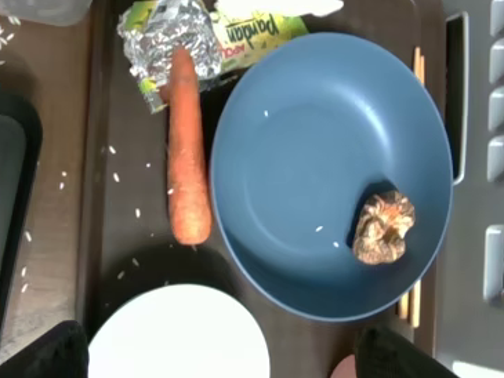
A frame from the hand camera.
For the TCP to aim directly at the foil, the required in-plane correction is four centimetres left and three centimetres up.
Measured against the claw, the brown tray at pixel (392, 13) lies right.
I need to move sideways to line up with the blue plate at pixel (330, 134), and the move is eight centimetres right.
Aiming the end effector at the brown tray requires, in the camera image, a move up.
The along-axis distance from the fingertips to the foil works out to twenty-four centimetres.
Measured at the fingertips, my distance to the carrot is twenty-one centimetres.
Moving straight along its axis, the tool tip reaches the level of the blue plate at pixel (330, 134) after twenty-eight centimetres.
